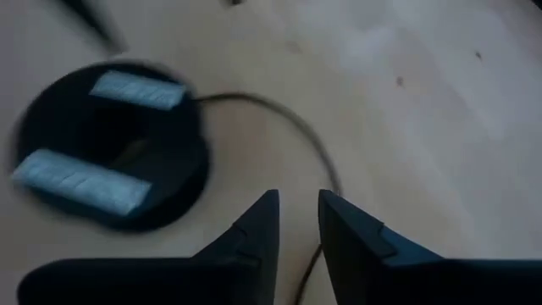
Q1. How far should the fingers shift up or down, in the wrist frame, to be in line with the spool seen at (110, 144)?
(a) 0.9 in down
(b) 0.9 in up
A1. b

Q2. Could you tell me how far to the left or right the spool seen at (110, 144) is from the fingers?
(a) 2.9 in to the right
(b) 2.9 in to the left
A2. b

